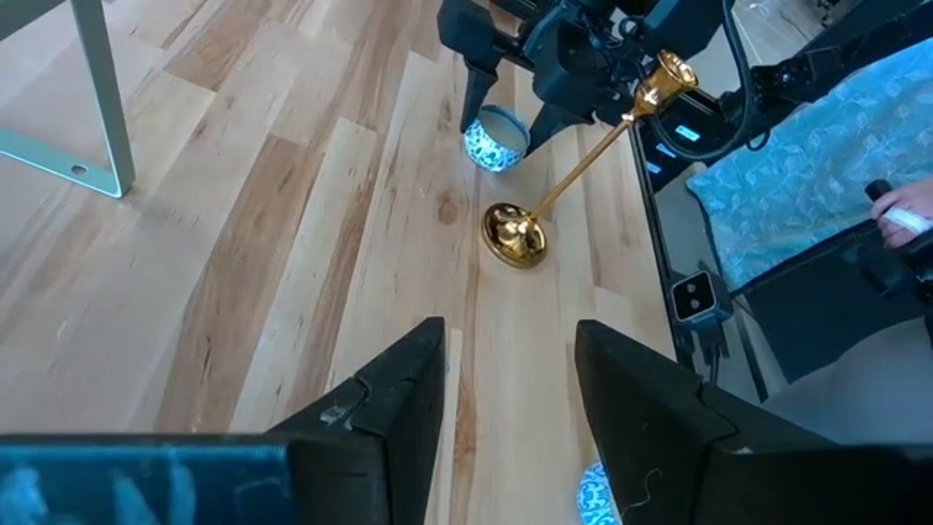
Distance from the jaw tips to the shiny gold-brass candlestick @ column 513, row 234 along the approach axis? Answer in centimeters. About 31.0 cm, forward only.
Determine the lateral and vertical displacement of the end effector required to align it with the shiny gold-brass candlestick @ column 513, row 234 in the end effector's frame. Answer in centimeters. The gripper should go 2.8 cm to the right and 6.1 cm down.
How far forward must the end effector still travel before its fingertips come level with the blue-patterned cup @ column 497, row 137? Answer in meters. Something like 0.362 m.
